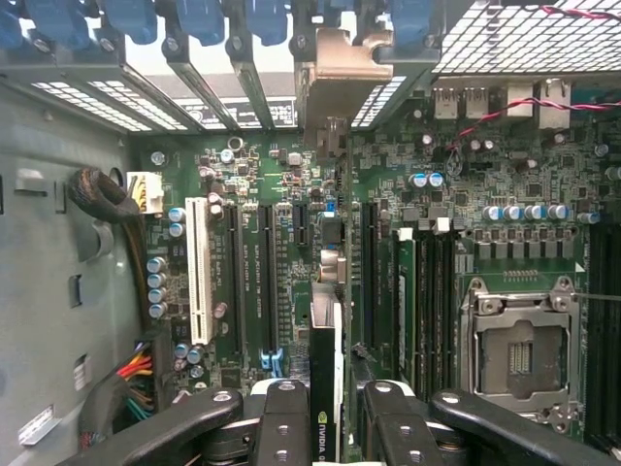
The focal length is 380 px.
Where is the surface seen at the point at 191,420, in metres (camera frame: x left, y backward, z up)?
(0.027, -0.088, -0.043)

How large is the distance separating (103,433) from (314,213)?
6.06 inches

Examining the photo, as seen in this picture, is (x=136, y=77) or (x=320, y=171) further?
(x=320, y=171)

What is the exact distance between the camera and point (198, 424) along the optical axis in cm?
8.8

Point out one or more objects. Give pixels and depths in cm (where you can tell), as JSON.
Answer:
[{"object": "gpu", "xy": [323, 369]}, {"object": "motherboard", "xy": [243, 194], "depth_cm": 23.1}]

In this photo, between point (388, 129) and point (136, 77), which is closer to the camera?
point (136, 77)

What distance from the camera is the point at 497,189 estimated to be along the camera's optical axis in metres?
0.233

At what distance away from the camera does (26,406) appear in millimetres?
142

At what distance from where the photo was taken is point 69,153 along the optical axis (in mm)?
171

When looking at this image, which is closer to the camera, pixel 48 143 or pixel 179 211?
pixel 48 143

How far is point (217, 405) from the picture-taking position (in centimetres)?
9.5

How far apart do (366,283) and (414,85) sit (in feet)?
0.397

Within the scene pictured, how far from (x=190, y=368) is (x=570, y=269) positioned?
0.803 feet

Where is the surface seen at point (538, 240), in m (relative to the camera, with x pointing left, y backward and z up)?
(-0.141, -0.235, -0.002)

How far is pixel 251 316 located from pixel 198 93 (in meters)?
0.134

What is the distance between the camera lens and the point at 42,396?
0.494ft

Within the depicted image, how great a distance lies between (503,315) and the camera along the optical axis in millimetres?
233

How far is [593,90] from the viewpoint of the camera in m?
0.219
